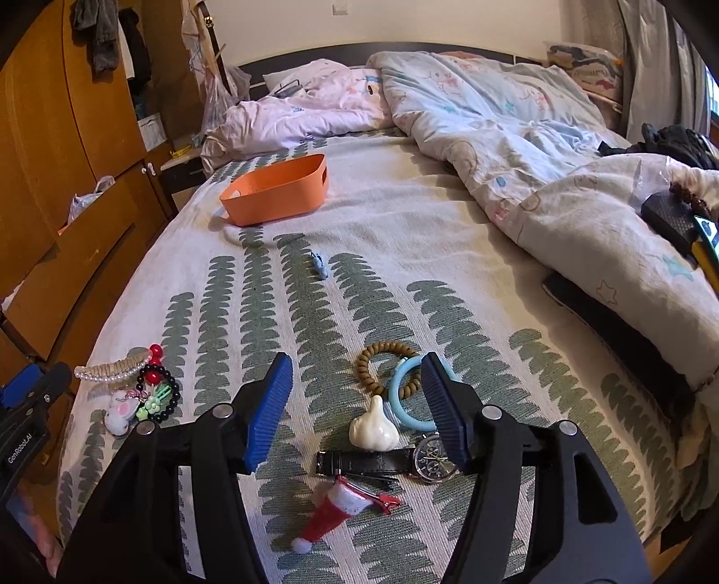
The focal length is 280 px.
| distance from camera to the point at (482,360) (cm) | 22.2 |
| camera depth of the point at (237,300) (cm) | 33.6 |
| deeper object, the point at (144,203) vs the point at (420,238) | point at (144,203) |
